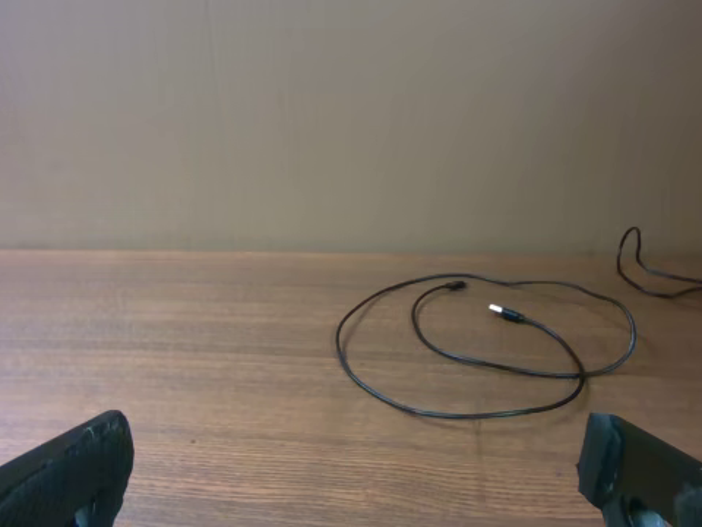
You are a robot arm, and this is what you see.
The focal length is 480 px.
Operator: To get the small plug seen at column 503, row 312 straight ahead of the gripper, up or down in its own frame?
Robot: down
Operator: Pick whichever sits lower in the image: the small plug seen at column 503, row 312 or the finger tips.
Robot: the finger tips
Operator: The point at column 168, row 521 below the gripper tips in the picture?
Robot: yes
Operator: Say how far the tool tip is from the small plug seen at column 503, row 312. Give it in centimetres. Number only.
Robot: 41
